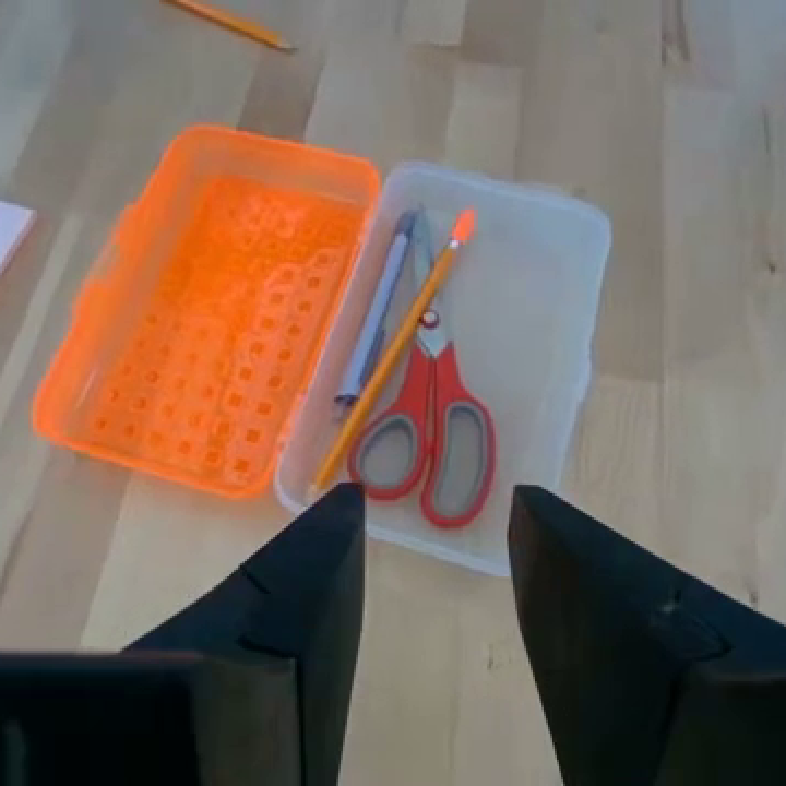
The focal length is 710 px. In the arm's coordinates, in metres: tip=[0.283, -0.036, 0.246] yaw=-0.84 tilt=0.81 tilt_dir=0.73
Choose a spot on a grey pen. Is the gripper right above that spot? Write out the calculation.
Grey pen: at (380, 306)
Going straight down, the gripper lands at: (401, 677)
Offset right in the image ≈ -0.009 m
Offset up in the image ≈ 0.197 m
Image right, in the arm's axes = (cos(yaw), sin(yaw)) = (cos(-0.84), sin(-0.84)) = (0.667, -0.745)
Image up, in the arm's axes = (-sin(yaw), cos(yaw)) = (0.745, 0.667)
Move = offset right * image right + offset up * image up = -0.009 * (0.667, -0.745) + 0.197 * (0.745, 0.667) = (0.141, 0.138) m
Target = tip + move = (0.283, -0.036) + (0.141, 0.138) = (0.424, 0.102) m
Length of the move = sqrt(0.141^2 + 0.138^2) = 0.197 m
Lined up (within 0.02 m)? 0.197 >= 0.02, so no
